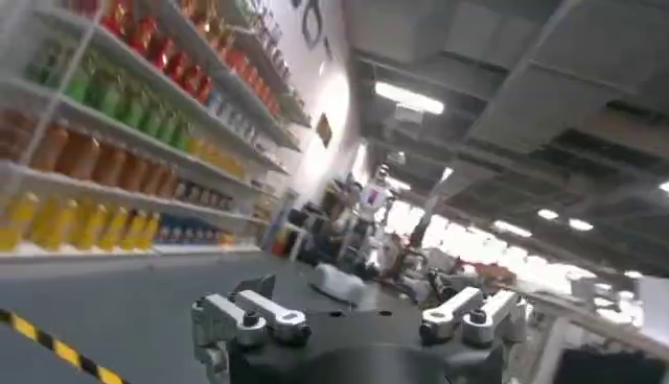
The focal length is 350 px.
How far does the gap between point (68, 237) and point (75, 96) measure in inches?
25.58

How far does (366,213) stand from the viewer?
4.015 meters

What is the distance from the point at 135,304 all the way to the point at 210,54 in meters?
1.405

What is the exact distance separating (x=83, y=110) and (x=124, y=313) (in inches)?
34.73

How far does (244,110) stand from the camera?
2960 mm

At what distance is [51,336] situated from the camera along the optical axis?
3.733ft

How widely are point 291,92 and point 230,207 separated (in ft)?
4.098

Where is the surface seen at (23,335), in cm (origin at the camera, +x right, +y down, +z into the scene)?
(-99.4, 43.1, 108.4)

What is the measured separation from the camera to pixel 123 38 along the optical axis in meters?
1.480

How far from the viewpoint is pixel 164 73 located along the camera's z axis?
1759mm

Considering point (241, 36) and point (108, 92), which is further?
point (241, 36)

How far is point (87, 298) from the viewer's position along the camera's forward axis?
58.83 inches

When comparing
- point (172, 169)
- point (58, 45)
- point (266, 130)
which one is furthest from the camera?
point (266, 130)

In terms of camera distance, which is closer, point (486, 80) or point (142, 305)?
point (142, 305)

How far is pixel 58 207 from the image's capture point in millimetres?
1418

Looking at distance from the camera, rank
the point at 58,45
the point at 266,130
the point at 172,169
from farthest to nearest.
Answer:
the point at 266,130, the point at 172,169, the point at 58,45

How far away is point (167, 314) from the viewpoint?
1.714m

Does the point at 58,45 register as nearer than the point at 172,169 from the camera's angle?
Yes

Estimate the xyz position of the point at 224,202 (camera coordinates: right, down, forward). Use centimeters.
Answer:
(-106.7, 3.8, 323.3)

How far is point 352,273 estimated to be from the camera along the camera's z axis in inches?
175.09

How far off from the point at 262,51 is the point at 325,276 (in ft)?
8.028

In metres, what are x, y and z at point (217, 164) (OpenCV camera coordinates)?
(-0.916, -0.262, 2.629)

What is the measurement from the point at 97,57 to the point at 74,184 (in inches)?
21.08
